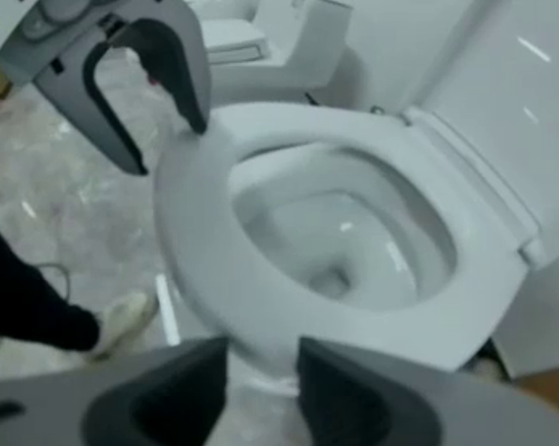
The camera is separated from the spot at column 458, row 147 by 39.0 cm.
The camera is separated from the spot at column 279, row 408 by 53.9 cm.
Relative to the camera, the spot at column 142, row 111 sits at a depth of 112.3 cm.
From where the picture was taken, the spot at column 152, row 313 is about 61.2 cm away.
